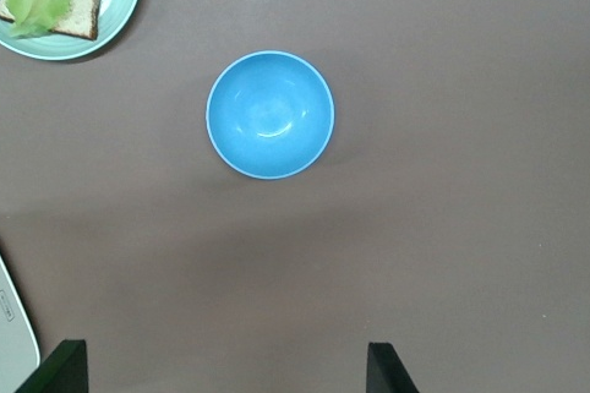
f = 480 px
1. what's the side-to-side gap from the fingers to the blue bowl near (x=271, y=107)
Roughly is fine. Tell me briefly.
Best guess: 1 inch right.
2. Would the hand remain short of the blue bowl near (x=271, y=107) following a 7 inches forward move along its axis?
yes
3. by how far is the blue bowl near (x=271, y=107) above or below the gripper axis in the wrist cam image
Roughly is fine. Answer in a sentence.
That's 4 inches up, gripper frame.
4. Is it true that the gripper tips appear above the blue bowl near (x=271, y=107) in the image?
No.
